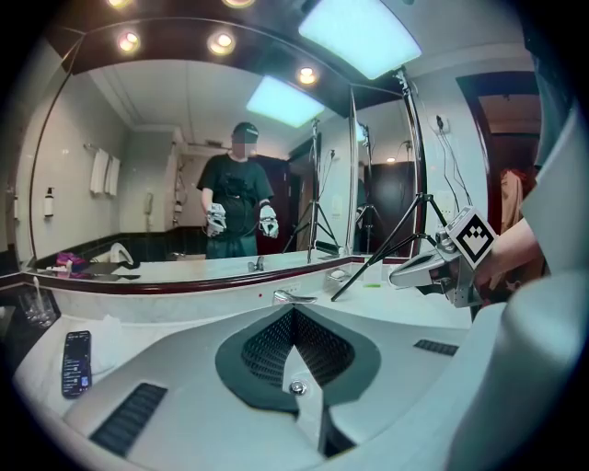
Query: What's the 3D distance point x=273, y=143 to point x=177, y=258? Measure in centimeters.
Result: 223.1cm
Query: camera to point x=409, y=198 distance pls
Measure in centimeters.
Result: 76.1cm
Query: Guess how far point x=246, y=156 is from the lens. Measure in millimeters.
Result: 940mm
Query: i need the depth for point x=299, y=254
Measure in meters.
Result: 1.122m
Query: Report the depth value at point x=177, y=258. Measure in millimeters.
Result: 1686mm
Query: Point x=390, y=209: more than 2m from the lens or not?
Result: no
